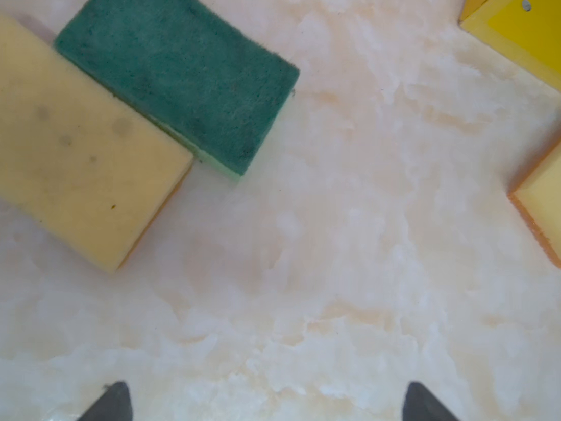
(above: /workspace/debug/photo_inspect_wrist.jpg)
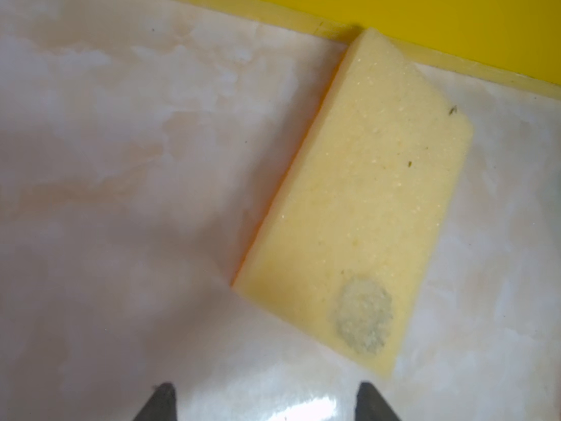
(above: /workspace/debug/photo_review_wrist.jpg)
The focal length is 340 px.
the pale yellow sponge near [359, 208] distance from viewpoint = 13.2 cm.
